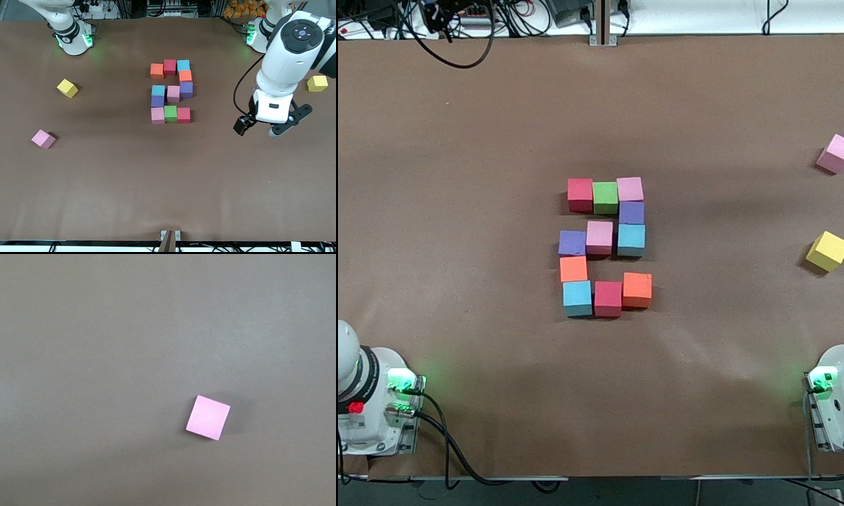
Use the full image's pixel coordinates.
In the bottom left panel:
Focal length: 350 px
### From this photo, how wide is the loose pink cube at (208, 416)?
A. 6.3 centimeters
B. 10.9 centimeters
A

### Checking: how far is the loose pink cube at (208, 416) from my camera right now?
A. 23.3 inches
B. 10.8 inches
A

